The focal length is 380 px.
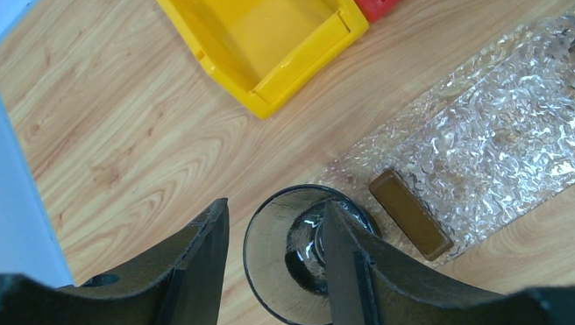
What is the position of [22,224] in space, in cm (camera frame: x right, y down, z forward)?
(-34.1, 8.0, 47.5)

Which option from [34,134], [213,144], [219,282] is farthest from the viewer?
[34,134]

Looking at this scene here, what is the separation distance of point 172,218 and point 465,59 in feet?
1.008

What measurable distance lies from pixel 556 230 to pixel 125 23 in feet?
1.524

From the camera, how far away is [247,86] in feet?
1.109

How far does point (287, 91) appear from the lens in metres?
0.330

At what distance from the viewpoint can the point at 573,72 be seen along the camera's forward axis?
27.6 centimetres

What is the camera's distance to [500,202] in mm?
284

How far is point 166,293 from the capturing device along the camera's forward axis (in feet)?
0.214

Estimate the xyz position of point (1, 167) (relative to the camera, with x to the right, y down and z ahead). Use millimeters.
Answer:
(-389, 7, 501)

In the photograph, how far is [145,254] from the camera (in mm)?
90

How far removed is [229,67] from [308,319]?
0.216m

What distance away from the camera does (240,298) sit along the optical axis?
0.352 meters

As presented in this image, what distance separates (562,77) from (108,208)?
43.9cm

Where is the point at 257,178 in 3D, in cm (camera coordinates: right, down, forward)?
(-2.9, 1.5, 35.8)

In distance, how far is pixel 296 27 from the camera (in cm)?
35.7

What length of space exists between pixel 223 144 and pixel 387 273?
0.309m

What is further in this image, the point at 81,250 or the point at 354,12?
the point at 81,250

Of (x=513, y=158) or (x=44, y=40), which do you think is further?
(x=44, y=40)

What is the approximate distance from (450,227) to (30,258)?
479 mm

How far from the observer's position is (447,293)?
66 millimetres

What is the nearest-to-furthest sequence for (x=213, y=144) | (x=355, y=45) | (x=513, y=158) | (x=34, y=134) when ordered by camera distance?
(x=513, y=158) < (x=355, y=45) < (x=213, y=144) < (x=34, y=134)

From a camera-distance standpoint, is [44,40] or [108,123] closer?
[108,123]
